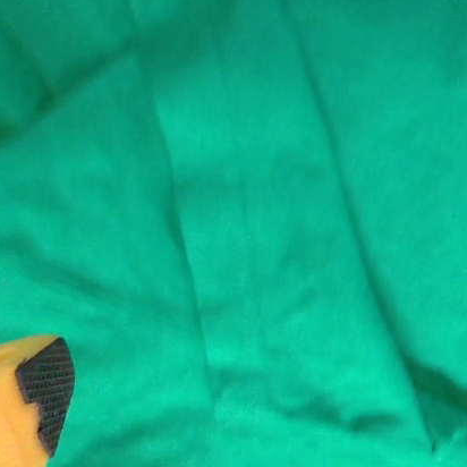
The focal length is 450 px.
Homework: in the wrist camera image, how far above or below the gripper axis is the green cloth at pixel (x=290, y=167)?
Answer: up by 0.5 inches
Suppose you drive the end effector forward by 2 inches. Would you still come up short of the green cloth?
Answer: yes
Relative to the gripper, how far over to the left or right is the green cloth?
Answer: right by 0.1 inches
